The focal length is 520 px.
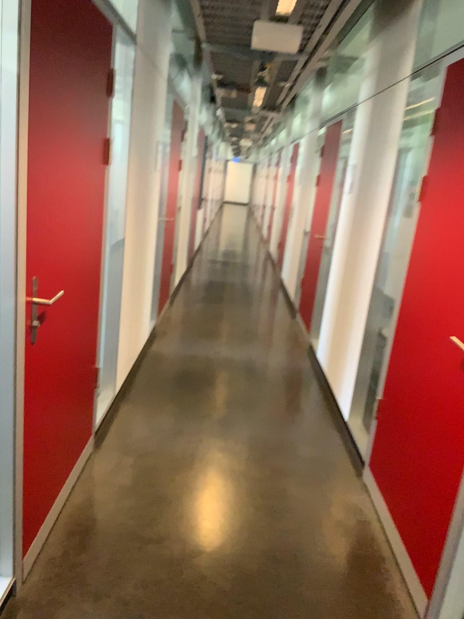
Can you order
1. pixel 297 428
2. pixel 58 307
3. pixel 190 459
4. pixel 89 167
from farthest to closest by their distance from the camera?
pixel 297 428
pixel 190 459
pixel 89 167
pixel 58 307

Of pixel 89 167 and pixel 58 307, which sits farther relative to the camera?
pixel 89 167

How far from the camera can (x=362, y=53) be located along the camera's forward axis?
4023 millimetres

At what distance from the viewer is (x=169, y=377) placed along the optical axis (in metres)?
3.84

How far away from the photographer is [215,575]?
2.03 meters

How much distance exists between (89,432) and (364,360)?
1.69m

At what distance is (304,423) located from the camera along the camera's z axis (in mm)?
3391

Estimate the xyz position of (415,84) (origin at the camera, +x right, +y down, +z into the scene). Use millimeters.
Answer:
(1002, -1183, 2811)

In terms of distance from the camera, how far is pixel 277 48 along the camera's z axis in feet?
10.3

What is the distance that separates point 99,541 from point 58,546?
16 cm

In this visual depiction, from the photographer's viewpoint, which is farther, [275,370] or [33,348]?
[275,370]

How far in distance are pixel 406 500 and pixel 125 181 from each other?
212 centimetres

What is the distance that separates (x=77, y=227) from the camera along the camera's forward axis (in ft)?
6.58

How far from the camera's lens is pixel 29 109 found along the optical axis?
1500 mm

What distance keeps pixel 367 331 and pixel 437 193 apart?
1174 millimetres

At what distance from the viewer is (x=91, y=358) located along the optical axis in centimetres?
248

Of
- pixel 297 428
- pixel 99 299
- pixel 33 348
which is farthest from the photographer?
pixel 297 428

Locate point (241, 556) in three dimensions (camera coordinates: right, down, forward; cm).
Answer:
(4, 105, 214)

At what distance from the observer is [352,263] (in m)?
3.67

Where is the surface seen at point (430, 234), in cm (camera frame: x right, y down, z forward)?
(86, -30, 225)

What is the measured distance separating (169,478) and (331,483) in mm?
853

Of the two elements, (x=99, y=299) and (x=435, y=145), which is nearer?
(x=435, y=145)

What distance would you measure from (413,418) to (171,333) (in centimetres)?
293
